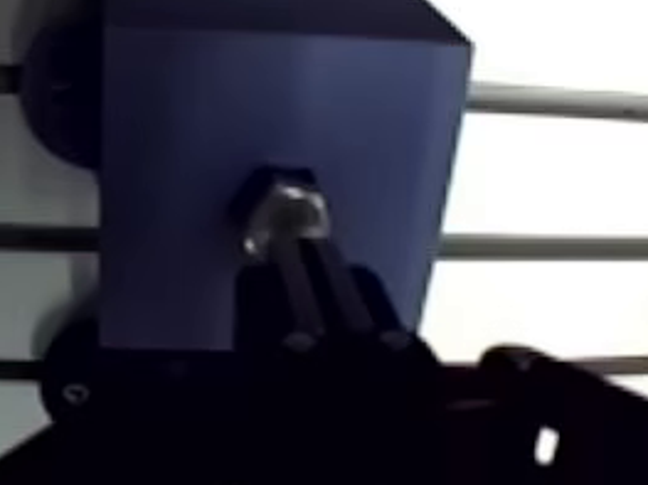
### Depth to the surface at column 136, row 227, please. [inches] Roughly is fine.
8 inches from the camera.

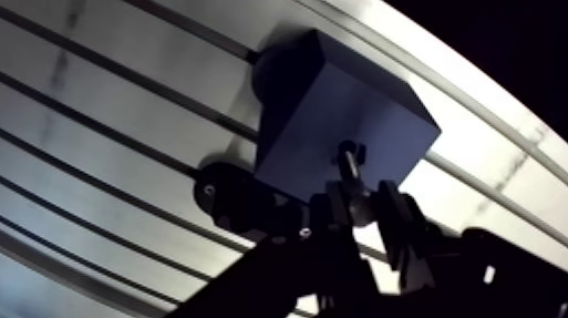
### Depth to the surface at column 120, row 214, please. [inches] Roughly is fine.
13 inches from the camera.

